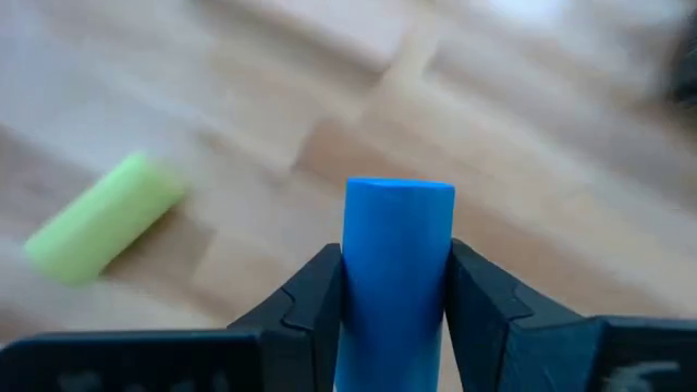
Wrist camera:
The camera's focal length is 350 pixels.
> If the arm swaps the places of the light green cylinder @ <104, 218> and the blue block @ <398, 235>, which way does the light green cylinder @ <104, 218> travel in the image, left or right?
right
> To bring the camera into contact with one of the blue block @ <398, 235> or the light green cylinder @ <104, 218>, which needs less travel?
the blue block
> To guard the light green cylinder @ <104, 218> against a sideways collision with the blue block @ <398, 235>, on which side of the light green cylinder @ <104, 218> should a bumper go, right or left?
right
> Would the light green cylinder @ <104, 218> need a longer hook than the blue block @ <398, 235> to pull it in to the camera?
yes
